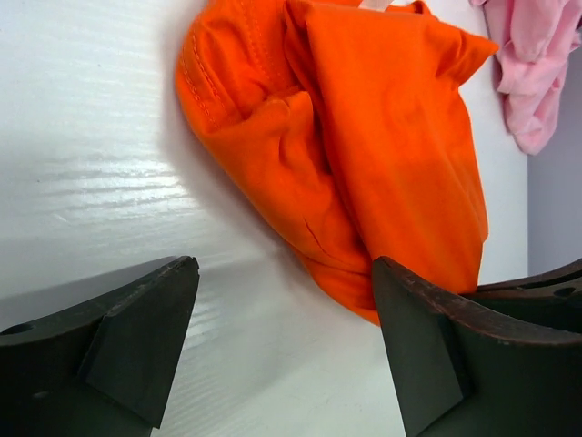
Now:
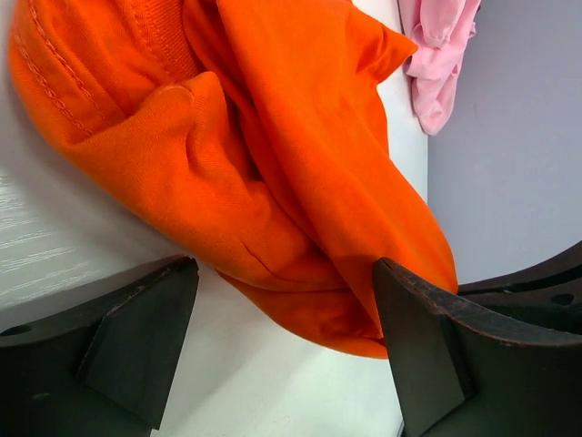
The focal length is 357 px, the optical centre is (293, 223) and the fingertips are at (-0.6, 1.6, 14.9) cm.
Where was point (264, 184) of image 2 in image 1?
[332, 178]
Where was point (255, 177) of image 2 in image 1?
[327, 171]
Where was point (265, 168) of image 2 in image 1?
[333, 165]
